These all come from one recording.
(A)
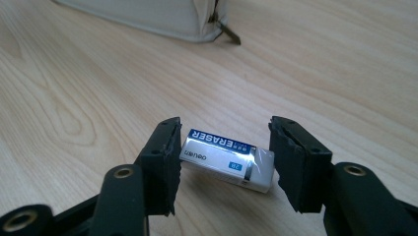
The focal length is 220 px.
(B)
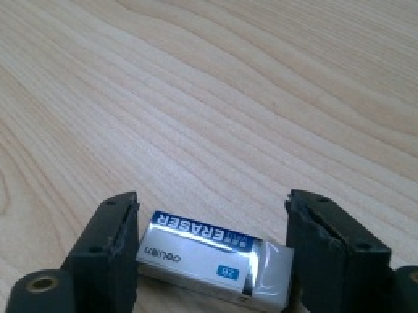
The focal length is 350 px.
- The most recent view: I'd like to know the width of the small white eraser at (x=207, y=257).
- around 1.6 centimeters
